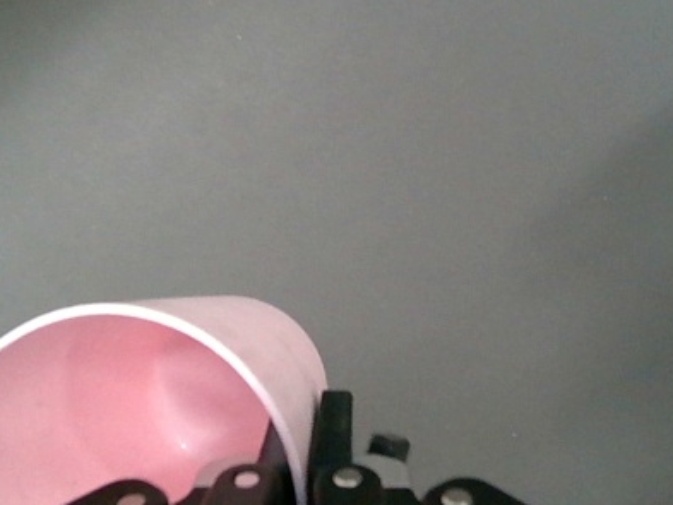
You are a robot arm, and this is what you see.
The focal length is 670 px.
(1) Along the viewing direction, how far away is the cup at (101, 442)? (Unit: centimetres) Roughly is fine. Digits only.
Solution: 18
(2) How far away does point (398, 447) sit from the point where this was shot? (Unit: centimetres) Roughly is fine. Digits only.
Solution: 17
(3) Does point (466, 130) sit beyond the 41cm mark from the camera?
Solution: Yes
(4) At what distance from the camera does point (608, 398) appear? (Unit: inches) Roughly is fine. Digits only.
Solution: 23
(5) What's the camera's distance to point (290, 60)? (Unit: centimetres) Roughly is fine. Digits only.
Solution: 55
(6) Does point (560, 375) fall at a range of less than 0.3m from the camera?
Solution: No
